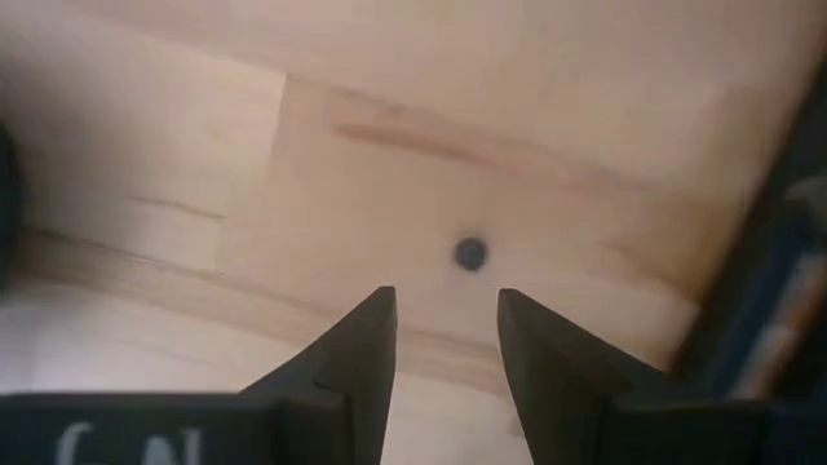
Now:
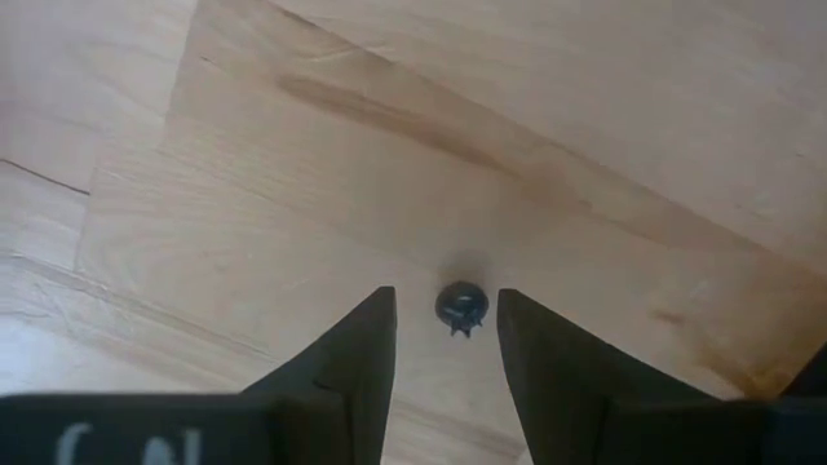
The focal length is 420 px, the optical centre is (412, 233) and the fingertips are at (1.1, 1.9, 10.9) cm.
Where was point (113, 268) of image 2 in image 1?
[239, 265]
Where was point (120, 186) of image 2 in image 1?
[242, 209]
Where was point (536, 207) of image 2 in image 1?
[513, 183]
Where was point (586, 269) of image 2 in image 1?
[552, 220]
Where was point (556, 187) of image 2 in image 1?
[525, 170]
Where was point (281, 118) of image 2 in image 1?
[342, 152]
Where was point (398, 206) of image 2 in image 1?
[421, 196]
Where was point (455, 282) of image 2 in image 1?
[463, 240]
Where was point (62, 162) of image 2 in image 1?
[206, 199]
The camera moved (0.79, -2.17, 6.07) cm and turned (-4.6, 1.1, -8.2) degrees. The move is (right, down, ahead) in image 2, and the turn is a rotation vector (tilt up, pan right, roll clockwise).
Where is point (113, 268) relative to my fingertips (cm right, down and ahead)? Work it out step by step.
Match in image 1: (239, 265)
Lens distortion: small
With the camera's turn undone = (239, 265) rotated by (4.6, -1.1, 8.2) degrees = (229, 206)
Shift in x = 229 - 113 = 116 px
Pixels from centre = 229 - 412 = -183 px
Depth = (focal length × move right - pixels from centre × move ahead) / shift = (420 × 0.79 - (-183) × 6.07) / 116 = (331.8 - (-1110.81)) / 116 = 1442.61 / 116 = 12.4 cm
Right of the camera = (x - centre x) × depth / focal length = (113 - 412) × 12.4 / 420 = -8.8 cm
Down from the camera = (y - centre y) × depth / focal length = (268 - 233) × 12.4 / 420 = 1.0 cm
From the fingertips = (right, down, depth) - fingertips = (-8.8, 1.0, 12.4) - (1.1, 1.9, 10.9) = (-9.9, -0.9, 1.5) cm
Would the fingertips close on that exact spot? no
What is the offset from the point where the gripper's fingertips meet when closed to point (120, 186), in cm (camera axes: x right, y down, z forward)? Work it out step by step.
Match in image 1: (242, 209)
Lens distortion: small
With the camera's turn undone = (242, 209) rotated by (4.6, -1.1, 8.2) degrees = (238, 150)
Shift in x = 238 - 120 = 118 px
Pixels from centre = 238 - 412 = -174 px
Depth = (focal length × move right - pixels from centre × move ahead) / shift = (420 × 0.79 - (-174) × 6.07) / 118 = (331.8 - (-1056.18)) / 118 = 1387.98 / 118 = 11.8 cm
Right of the camera = (x - centre x) × depth / focal length = (120 - 412) × 11.8 / 420 = -8.2 cm
Down from the camera = (y - centre y) × depth / focal length = (186 - 233) × 11.8 / 420 = -1.3 cm
From the fingertips = (right, down, depth) - fingertips = (-8.2, -1.3, 11.8) - (1.1, 1.9, 10.9) = (-9.3, -3.2, 0.9) cm
Would the fingertips close on that exact spot? no
